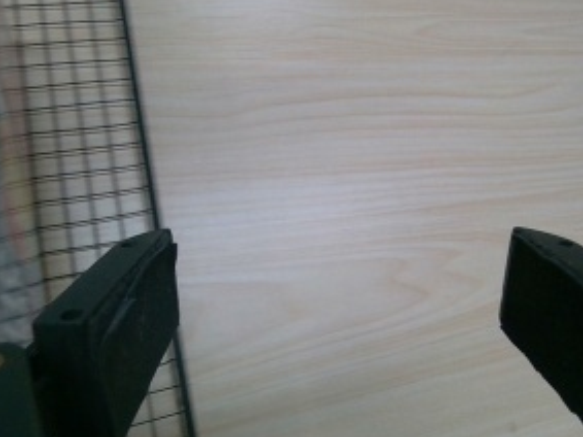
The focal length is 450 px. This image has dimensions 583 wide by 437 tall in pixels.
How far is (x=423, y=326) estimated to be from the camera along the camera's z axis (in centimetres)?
26.3

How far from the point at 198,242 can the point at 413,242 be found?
0.130 meters

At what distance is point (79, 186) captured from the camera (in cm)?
23.5

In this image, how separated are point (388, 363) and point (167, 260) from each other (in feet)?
0.626

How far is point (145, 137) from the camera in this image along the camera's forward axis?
0.824 feet

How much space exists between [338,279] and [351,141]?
8.8 centimetres

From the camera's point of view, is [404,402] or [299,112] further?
[299,112]

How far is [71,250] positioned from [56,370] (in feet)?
0.584

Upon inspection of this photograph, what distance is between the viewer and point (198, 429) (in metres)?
0.220

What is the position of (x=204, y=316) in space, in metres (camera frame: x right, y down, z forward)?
(-0.046, 0.052, 0.235)

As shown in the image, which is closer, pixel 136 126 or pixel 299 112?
pixel 136 126

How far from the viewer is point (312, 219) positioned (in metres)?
0.263

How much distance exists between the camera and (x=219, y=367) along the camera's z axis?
23.0cm

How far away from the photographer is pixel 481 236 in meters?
0.289

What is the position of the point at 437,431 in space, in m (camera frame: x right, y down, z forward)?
(0.083, 0.121, 0.249)

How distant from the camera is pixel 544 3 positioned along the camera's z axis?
36.1cm

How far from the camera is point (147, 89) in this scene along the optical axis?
0.259 metres

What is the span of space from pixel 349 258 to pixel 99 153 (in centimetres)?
15.1

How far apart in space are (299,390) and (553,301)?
178 millimetres

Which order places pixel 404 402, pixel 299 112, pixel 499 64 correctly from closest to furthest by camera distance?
pixel 404 402, pixel 299 112, pixel 499 64

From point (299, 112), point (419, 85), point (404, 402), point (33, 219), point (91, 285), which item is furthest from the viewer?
point (419, 85)

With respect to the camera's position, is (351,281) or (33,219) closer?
(33,219)

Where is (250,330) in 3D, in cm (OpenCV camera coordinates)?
(-2.2, 6.0, 23.9)
